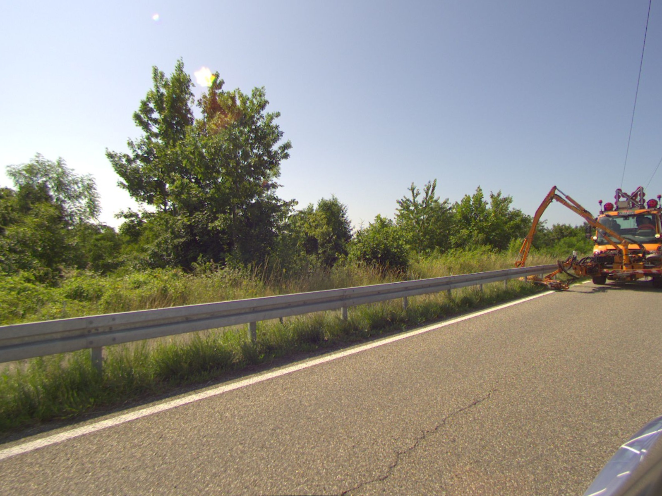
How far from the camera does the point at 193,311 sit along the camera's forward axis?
8.35 metres

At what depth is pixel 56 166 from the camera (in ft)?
47.3

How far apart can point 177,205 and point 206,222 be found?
2.57 meters

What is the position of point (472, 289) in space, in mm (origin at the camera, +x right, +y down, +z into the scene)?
(3658, 1036, 10916)

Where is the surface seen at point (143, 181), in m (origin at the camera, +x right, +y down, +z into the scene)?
(-9.23, -3.17, 19.66)

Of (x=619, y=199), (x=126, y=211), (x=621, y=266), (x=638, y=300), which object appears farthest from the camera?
(x=126, y=211)

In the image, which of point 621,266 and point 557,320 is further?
point 621,266

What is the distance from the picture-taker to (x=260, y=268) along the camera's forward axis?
1150 centimetres

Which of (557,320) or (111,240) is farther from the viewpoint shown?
(111,240)

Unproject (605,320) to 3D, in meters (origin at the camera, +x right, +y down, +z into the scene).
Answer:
(5.37, 1.38, 8.45)

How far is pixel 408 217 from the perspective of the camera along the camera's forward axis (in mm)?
23764

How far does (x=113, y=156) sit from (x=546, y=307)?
20.1 metres

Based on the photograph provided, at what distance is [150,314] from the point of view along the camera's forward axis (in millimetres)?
7698

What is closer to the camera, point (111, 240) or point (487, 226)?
point (487, 226)

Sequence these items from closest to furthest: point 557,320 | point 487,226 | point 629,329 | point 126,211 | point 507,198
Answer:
1. point 629,329
2. point 557,320
3. point 126,211
4. point 487,226
5. point 507,198

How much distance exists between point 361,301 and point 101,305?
4956mm

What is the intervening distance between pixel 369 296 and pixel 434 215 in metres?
18.4

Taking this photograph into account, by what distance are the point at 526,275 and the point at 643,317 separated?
18.3 ft

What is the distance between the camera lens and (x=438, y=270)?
1832 cm

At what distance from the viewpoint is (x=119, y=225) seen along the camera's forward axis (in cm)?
2211

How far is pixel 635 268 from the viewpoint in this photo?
48.3ft

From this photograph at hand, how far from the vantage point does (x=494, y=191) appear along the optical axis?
123 ft

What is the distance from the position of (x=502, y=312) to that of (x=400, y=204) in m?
16.9
